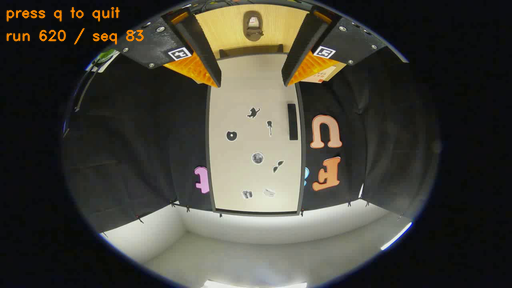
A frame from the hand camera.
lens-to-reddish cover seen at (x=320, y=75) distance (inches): 25.5
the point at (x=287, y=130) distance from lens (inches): 18.6
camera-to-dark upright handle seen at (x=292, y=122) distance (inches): 18.2
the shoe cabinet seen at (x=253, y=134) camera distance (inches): 19.2
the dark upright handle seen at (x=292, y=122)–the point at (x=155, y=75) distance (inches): 52.3
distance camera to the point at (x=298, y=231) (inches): 44.1
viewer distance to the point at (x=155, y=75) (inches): 34.0
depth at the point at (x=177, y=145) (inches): 43.1
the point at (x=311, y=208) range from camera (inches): 41.1
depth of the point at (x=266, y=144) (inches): 19.0
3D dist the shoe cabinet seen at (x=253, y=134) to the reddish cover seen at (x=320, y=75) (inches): 24.5
